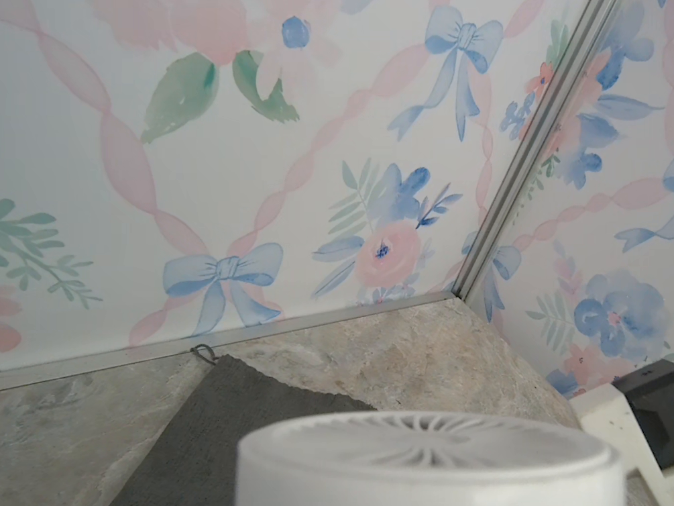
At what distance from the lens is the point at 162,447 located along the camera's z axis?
0.434 metres

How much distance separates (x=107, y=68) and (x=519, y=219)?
0.663 meters

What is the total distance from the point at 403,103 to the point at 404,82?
25 mm

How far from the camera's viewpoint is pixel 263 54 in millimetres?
477

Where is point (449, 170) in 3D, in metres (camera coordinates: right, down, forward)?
(0.184, -0.122, 0.716)

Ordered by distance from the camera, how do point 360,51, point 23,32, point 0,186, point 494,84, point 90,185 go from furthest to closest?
1. point 494,84
2. point 360,51
3. point 90,185
4. point 0,186
5. point 23,32

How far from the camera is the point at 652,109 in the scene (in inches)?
24.79

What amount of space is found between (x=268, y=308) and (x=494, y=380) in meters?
0.358

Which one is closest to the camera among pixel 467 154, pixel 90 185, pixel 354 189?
pixel 90 185

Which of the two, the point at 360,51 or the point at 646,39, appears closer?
the point at 360,51

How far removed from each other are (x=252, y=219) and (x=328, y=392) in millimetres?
211

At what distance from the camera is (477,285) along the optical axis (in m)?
0.898

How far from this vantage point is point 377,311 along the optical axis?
0.730 meters

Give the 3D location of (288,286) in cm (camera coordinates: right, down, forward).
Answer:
(-6.2, 4.8, 65.0)

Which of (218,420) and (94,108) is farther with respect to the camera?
(218,420)

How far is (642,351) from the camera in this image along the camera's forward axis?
64.4cm

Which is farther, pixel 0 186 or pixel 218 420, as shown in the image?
pixel 218 420

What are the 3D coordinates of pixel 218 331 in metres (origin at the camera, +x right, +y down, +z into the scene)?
(-0.142, 0.096, 0.596)

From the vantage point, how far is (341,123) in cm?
56.5

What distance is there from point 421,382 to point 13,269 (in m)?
0.454

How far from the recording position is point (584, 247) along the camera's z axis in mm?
720

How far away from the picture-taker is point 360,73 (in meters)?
0.542

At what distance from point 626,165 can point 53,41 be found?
710 mm
